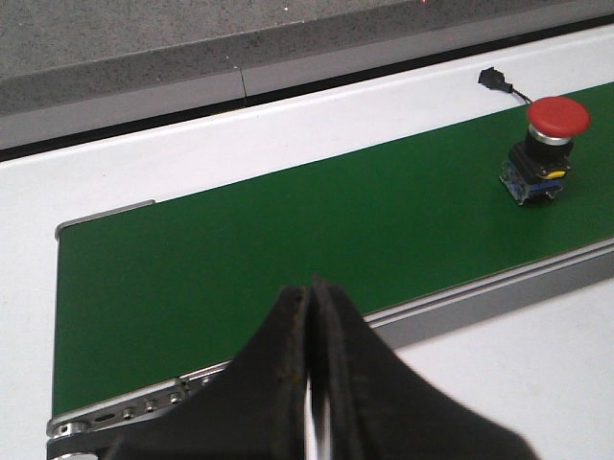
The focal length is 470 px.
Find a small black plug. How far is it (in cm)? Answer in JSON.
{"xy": [491, 77], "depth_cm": 55.0}
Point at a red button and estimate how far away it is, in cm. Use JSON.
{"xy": [559, 117], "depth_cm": 30.4}
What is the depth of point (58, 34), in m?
0.50
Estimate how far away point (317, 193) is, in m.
0.38
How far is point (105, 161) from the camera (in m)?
0.52
